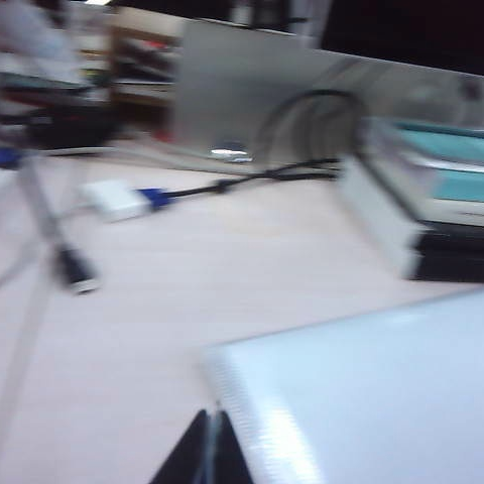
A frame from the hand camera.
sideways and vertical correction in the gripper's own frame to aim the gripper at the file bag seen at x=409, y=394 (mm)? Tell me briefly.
Shift 114 mm to the right and 166 mm down.
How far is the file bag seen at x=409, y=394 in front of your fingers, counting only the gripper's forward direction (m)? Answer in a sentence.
Projected onto the approach axis, the distance from the fingertips to the file bag seen at x=409, y=394 comes to 0.164 m.
